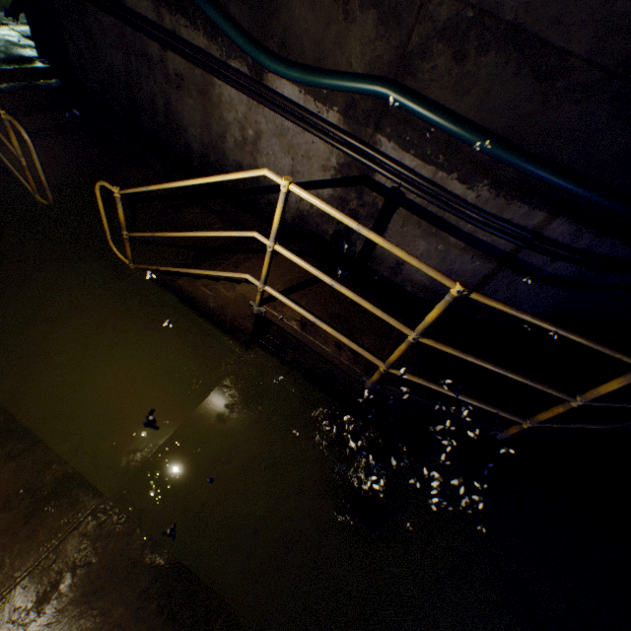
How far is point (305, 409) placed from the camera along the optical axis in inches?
137

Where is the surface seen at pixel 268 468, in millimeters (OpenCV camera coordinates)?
(-447, 1464, 3014)

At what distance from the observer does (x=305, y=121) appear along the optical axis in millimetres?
3139

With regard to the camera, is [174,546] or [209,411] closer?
[174,546]

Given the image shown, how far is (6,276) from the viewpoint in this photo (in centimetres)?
343

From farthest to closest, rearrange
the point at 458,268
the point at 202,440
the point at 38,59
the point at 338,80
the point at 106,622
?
the point at 38,59, the point at 458,268, the point at 202,440, the point at 338,80, the point at 106,622

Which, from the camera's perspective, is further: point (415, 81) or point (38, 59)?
point (38, 59)

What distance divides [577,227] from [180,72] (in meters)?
4.32

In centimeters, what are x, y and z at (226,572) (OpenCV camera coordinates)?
(-70, 201, 247)

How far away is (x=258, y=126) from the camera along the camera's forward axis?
343 centimetres

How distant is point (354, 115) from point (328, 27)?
2.15 ft

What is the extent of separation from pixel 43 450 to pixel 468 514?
13.0 feet

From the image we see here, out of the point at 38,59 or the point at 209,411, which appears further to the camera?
the point at 38,59

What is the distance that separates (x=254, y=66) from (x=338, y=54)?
0.92 m

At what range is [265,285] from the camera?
106 inches

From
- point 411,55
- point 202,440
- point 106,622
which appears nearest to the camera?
point 106,622

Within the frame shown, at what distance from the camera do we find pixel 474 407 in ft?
9.56

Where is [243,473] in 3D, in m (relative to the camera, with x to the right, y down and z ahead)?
(-0.67, 1.47, 2.93)

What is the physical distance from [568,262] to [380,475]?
2733mm

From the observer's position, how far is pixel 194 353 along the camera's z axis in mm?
3514

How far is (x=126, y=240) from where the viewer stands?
3.41 m

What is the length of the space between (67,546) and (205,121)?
13.9ft

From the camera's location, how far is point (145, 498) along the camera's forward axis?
2.61 m
